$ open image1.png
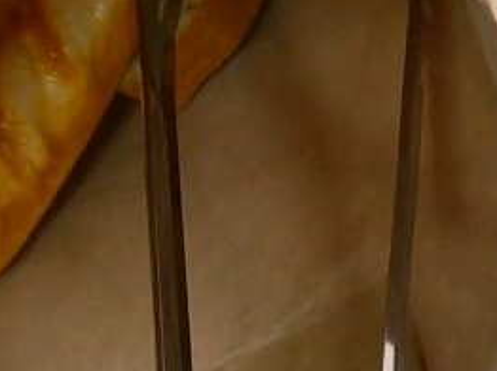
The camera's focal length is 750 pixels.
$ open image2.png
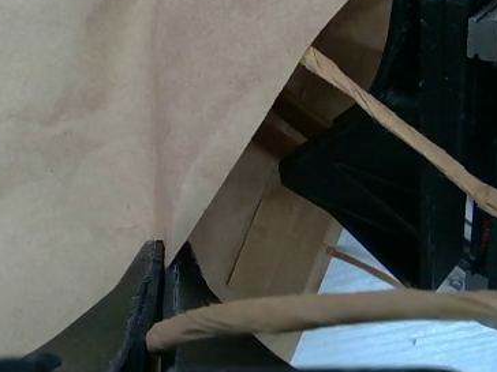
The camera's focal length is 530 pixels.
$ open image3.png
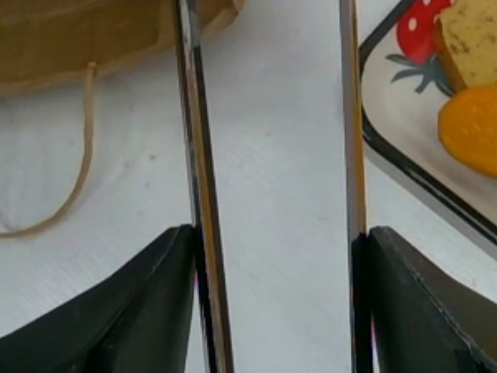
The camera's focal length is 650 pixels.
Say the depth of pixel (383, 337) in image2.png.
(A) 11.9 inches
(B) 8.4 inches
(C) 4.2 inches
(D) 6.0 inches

(A)

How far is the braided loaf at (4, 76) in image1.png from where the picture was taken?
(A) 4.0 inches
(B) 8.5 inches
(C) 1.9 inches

(B)

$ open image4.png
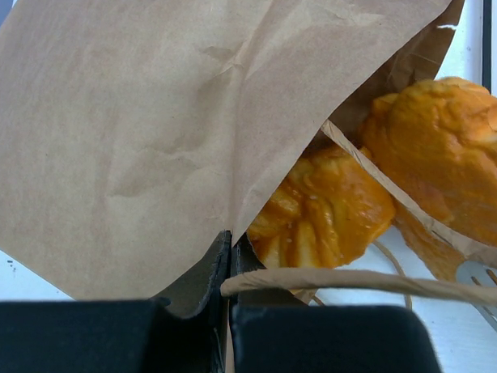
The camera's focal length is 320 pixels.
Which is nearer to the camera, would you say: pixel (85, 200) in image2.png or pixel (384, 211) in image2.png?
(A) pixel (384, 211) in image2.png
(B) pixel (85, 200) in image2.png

(A)

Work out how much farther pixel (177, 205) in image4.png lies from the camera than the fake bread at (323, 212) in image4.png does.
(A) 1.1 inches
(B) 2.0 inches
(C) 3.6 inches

(C)

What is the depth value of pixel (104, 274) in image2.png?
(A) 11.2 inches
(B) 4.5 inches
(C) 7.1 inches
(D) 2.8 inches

(A)

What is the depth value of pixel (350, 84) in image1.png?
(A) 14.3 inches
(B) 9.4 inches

(B)

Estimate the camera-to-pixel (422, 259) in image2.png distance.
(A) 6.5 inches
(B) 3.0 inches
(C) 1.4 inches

(A)

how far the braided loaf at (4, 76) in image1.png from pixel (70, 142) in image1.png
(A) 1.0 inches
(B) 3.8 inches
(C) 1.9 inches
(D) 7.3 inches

(A)

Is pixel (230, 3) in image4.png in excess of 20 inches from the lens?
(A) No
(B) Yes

(A)

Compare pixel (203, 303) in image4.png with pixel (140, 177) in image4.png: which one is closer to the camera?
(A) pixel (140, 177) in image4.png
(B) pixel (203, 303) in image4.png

(B)

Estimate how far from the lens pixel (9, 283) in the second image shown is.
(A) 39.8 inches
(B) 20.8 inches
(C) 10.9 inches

(C)

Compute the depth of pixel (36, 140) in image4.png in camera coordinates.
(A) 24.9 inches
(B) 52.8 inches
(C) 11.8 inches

(C)

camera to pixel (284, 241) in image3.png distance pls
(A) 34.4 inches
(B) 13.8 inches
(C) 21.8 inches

(B)

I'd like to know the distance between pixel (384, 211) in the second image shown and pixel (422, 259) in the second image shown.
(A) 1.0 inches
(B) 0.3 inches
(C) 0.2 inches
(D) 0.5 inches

(A)

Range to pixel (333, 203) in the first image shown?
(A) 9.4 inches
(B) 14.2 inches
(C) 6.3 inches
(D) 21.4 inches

(A)

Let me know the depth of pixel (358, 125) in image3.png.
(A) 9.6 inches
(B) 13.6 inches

(B)

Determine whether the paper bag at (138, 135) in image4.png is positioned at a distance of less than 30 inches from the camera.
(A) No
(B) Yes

(B)

